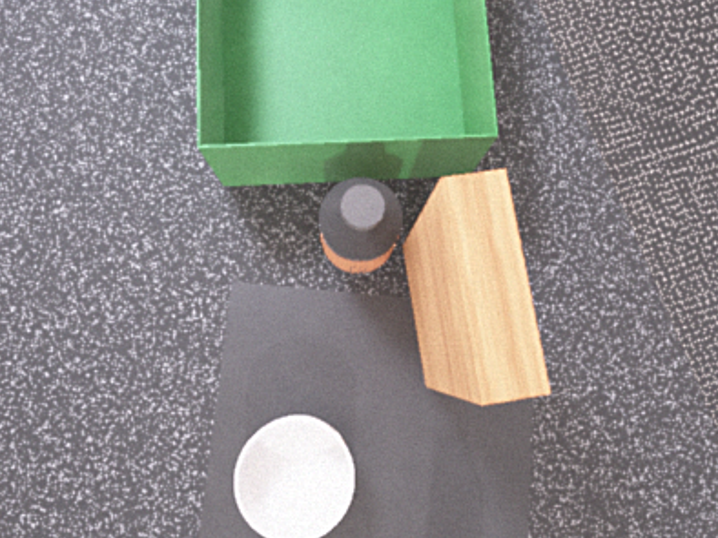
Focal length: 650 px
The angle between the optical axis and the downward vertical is 8°.
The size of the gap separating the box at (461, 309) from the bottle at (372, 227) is 0.3 inches.
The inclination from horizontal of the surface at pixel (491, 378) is 0°.
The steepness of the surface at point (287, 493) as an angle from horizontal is 0°.
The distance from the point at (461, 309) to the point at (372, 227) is 4.8 inches.
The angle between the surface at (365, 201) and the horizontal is 0°.
